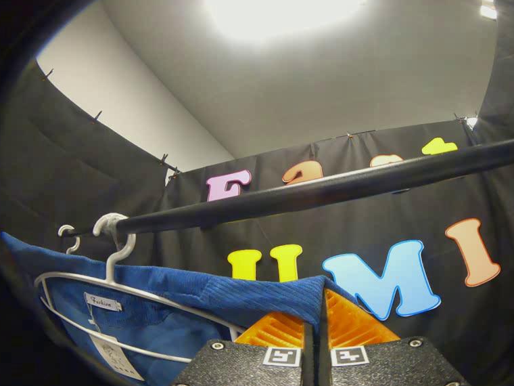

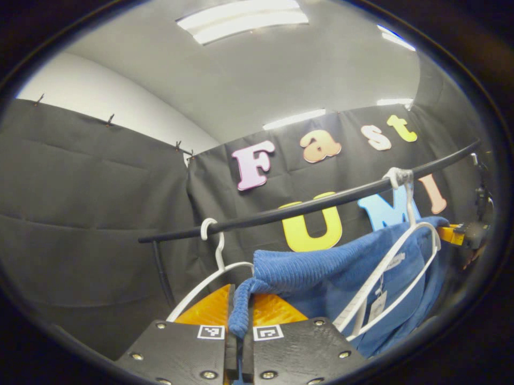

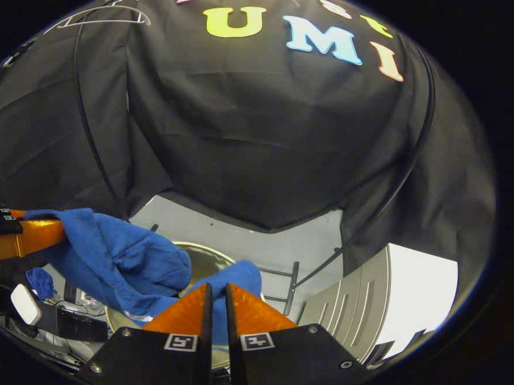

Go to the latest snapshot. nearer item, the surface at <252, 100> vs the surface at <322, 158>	the surface at <252, 100>
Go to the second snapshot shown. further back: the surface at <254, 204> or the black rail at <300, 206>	the surface at <254, 204>
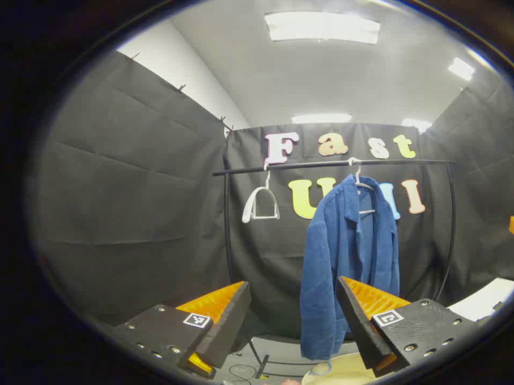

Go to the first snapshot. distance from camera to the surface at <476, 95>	143 centimetres
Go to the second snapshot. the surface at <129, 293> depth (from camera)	46 centimetres
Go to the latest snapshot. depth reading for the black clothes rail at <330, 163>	54 centimetres
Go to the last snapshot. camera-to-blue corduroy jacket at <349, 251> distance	40 centimetres
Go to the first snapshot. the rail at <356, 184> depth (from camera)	11 centimetres
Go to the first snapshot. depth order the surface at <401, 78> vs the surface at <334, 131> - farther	the surface at <334, 131>
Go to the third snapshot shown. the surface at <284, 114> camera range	77 centimetres
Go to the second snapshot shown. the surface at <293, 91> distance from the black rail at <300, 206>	262 centimetres
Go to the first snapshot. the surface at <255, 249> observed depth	91 centimetres
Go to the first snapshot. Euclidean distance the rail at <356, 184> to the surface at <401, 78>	255 centimetres
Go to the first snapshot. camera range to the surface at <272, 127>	271 centimetres
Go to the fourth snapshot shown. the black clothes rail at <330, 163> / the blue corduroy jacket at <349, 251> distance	33 centimetres
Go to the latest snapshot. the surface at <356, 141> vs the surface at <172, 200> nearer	the surface at <172, 200>
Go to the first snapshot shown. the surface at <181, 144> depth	218 centimetres
